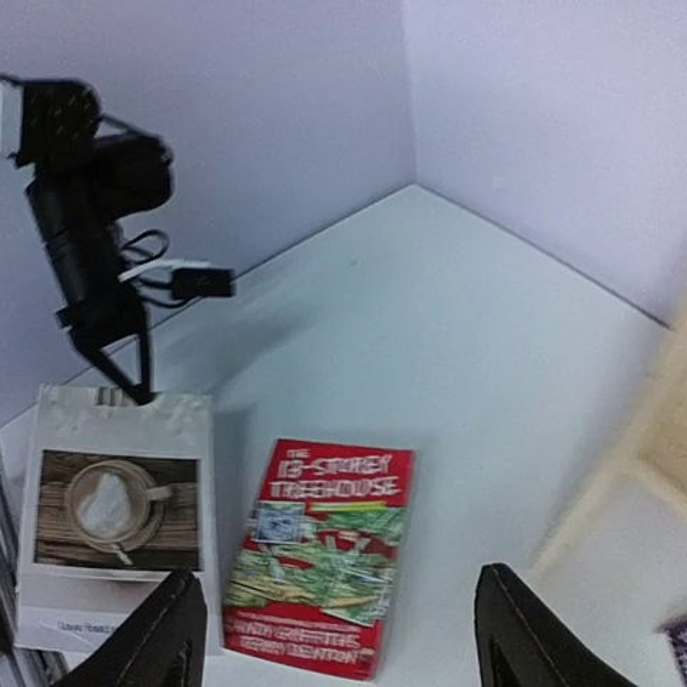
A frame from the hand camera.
If you subtract the horizontal image position of the red illustrated paperback from that of the white book, measured from the left edge, is the result positive?
Answer: No
In the camera image, which side of the white book, right or left, is the one farther from the gripper?
Answer: Left
